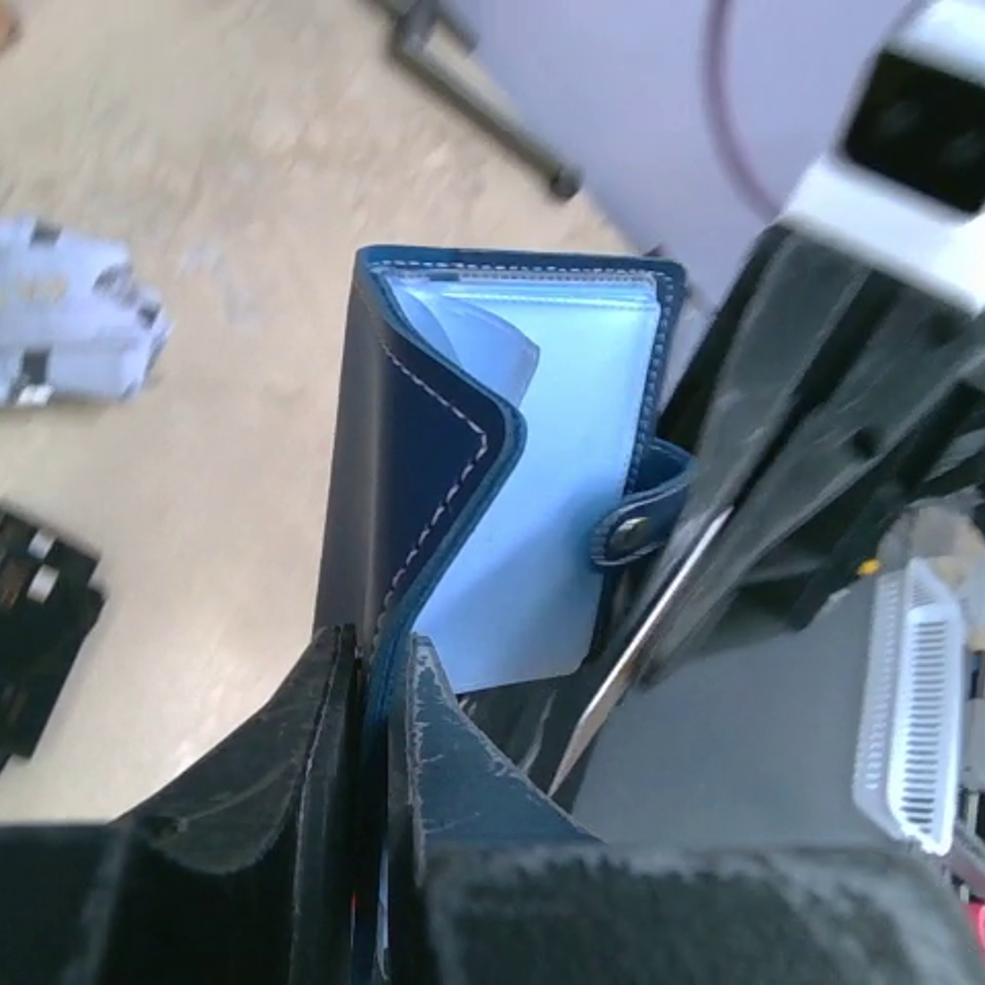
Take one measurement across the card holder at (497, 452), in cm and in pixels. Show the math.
Physical size ≈ 8.8 cm
Edge pixels: (483, 689), (530, 254)
Apparent size = √((530 − 483)² + (689 − 254)²) = 438 px
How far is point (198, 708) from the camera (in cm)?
46.3
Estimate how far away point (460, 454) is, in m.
0.12
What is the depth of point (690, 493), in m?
0.21
